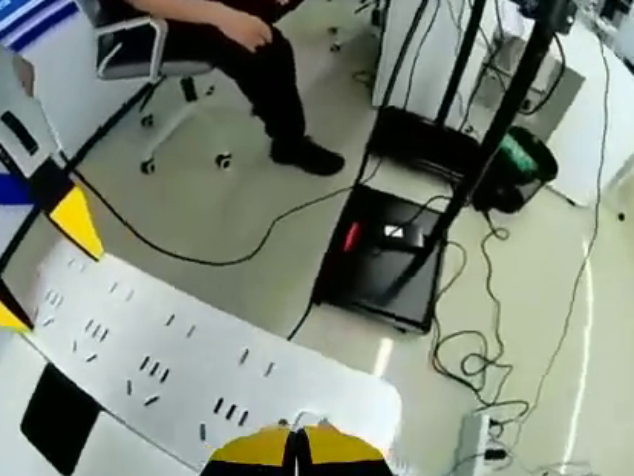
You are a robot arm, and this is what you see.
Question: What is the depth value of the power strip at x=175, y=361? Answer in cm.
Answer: 13.2 cm.

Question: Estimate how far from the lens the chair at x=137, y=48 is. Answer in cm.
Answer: 82.4 cm.

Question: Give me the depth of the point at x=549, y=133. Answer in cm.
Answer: 111.7 cm.

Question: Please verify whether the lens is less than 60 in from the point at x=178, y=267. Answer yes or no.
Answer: Yes.

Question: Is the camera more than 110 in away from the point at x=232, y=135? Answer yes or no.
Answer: No.

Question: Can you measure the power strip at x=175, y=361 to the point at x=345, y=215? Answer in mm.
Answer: 947 mm.

